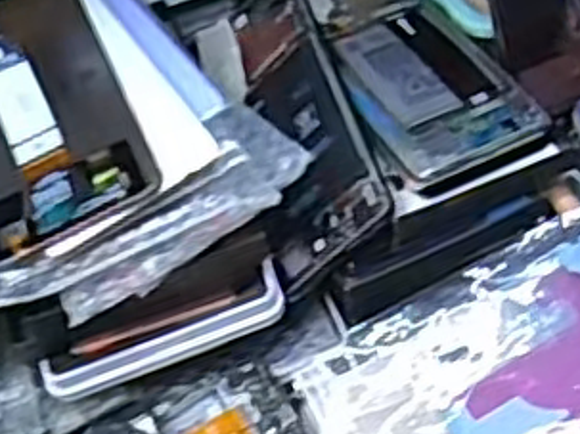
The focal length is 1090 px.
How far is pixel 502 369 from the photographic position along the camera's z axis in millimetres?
447

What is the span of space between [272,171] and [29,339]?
115mm

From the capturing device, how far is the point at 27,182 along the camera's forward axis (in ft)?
1.393

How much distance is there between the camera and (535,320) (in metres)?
0.451

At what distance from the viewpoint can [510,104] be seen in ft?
1.604

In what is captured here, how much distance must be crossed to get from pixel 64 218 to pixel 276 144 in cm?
9.3

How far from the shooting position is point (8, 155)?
43.6 cm

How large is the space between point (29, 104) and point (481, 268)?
19.6cm

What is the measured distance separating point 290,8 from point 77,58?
0.356 feet

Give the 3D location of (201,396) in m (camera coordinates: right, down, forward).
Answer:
(-0.036, 0.075, 0.472)

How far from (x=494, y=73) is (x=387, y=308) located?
0.122 metres

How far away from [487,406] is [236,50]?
21.5 centimetres

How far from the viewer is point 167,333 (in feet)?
1.525

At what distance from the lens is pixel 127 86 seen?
448 millimetres

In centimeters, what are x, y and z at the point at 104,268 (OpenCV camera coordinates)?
(-6.7, 1.9, 42.2)

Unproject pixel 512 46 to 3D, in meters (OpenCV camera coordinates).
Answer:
(0.105, -0.081, 0.509)

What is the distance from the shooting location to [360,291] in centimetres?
48.1

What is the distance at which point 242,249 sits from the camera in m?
0.451
